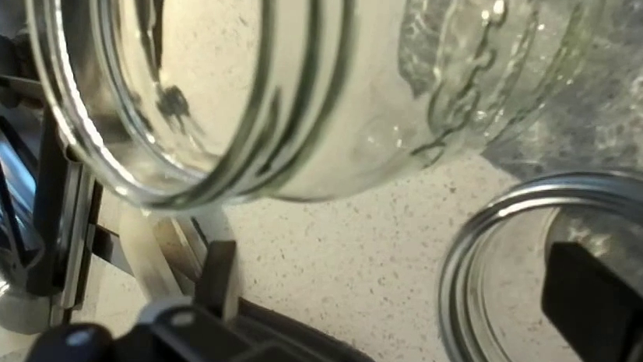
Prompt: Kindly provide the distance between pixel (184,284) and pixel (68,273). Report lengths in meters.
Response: roughly 0.169m

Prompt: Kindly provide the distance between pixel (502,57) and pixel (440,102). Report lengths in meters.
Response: roughly 0.024m

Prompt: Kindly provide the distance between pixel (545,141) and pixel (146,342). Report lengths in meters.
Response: roughly 0.184m

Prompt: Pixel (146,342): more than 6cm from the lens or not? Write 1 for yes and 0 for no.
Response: 1

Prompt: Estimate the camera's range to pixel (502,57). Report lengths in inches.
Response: Approximately 5.8in.

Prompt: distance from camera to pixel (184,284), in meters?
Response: 0.386m from the camera.

